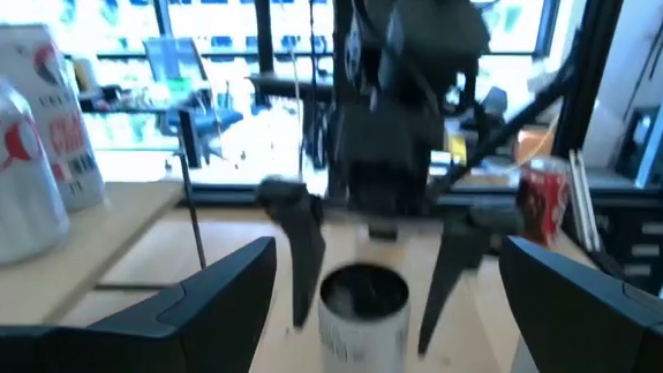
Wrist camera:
[INFO] pixel (104, 207) z distance from camera: 35.2 centimetres
[INFO] pixel (544, 215) z distance from camera: 49.8 centimetres
[INFO] pixel (233, 0) z distance from camera: 322.0 centimetres
[INFO] pixel (426, 18) z distance from camera: 23.4 centimetres
[INFO] pixel (610, 245) z distance from camera: 63.6 centimetres
